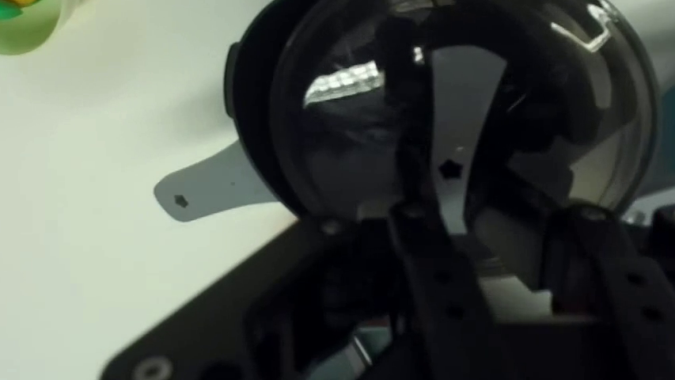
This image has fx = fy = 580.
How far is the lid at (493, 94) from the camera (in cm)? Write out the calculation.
Actual size ~ 11.1 cm
Edge pixels: (271, 94), (656, 94)
Size in the image = 656 - 271 = 385 px
Distance from the camera = focal length * actual size / size in the image = 580 * 11.1 / 385 = 16.7 cm
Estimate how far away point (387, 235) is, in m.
0.127
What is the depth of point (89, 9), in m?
0.300
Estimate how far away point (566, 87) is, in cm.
16.3
